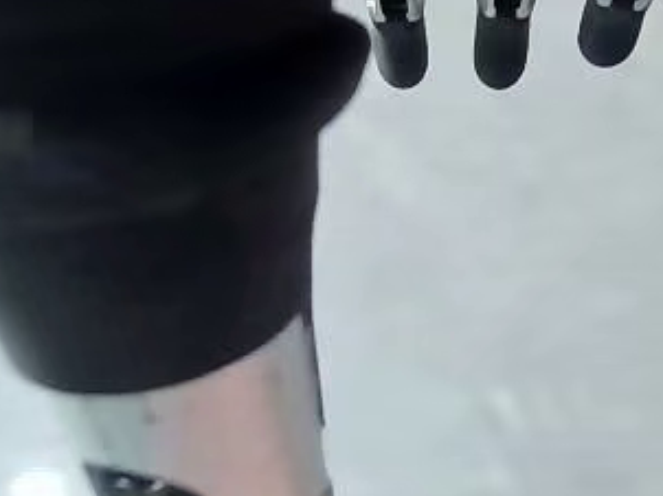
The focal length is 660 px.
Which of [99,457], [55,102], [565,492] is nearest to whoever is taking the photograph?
[55,102]

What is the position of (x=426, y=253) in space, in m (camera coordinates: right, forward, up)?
(0.044, 0.300, -0.002)

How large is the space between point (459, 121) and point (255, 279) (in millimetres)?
292

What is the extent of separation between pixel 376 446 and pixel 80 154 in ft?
0.75

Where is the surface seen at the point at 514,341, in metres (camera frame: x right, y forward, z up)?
(0.076, 0.267, -0.039)

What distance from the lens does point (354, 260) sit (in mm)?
309

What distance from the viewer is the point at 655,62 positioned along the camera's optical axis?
1.063 ft

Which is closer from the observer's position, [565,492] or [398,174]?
[565,492]

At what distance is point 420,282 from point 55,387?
0.778 feet

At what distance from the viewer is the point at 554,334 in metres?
0.26

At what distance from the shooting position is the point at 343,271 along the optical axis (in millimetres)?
308

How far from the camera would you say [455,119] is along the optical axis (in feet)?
1.11

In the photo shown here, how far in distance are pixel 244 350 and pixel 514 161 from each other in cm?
27.2

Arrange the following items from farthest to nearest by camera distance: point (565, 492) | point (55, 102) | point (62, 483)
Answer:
1. point (62, 483)
2. point (565, 492)
3. point (55, 102)

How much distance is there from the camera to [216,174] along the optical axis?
2.17 inches

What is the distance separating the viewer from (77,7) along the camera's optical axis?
4.5 cm

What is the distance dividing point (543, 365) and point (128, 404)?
0.22 m

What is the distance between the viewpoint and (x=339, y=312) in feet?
0.97

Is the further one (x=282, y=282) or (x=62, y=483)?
(x=62, y=483)

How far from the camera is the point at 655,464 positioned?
0.23 meters

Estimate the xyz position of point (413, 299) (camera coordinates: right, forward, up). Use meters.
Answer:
(0.036, 0.290, -0.023)
